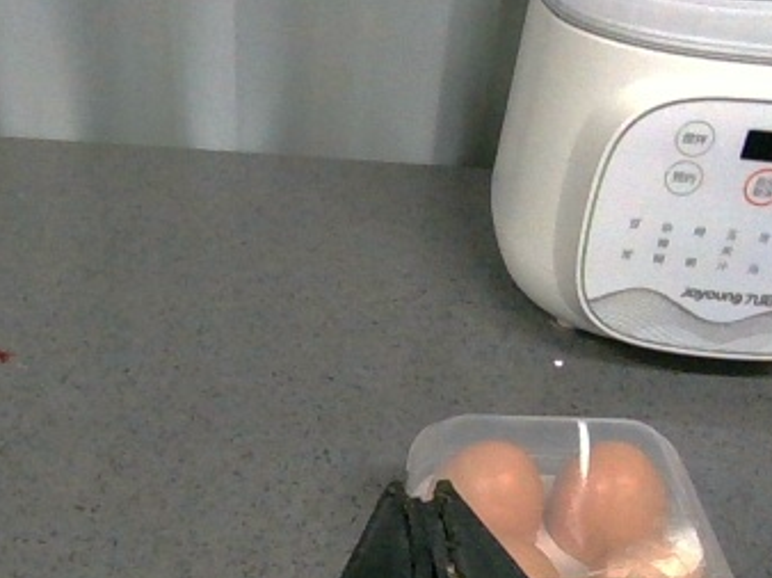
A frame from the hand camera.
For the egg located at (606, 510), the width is 31 millimeters.
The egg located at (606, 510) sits 310 millimeters from the camera.
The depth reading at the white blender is 408 millimeters.
